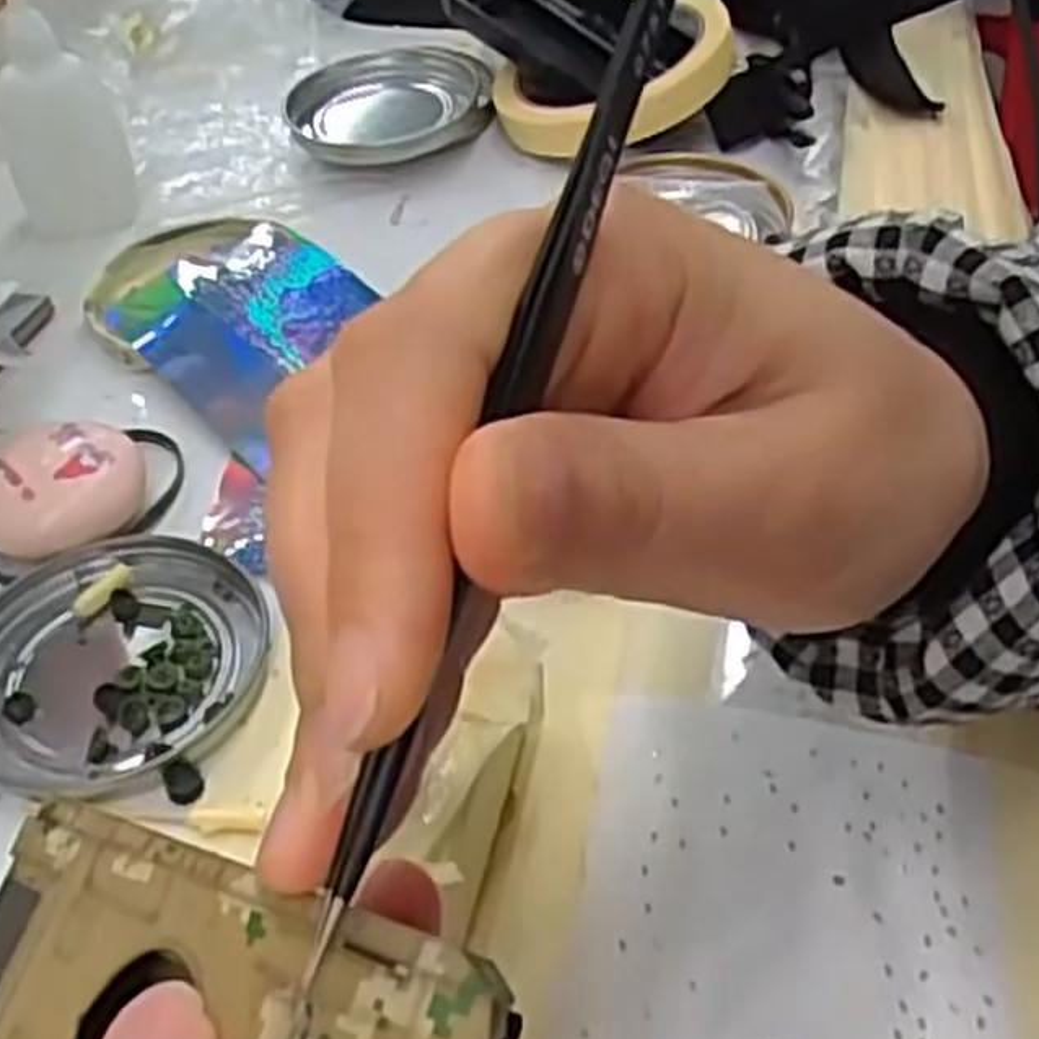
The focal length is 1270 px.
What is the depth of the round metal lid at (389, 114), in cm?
53.2
